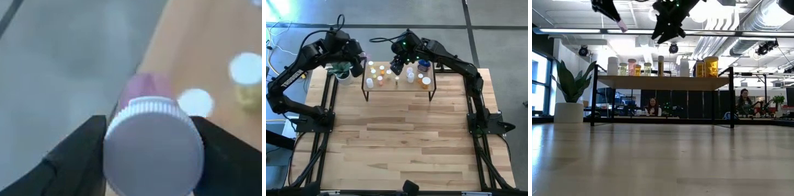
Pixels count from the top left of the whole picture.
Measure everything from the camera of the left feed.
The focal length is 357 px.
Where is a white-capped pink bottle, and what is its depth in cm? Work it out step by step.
Pixel: (150, 145)
Opposite edges: (104, 140), (202, 140)
Apparent span = 202 - 104 = 98 px
Real span ≈ 2.4 cm
Distance from the camera = focal length · real span / apparent span = 357 · 2.4 / 98 = 8.7 cm
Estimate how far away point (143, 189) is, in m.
0.090
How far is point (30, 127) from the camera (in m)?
1.592
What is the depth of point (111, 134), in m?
0.089
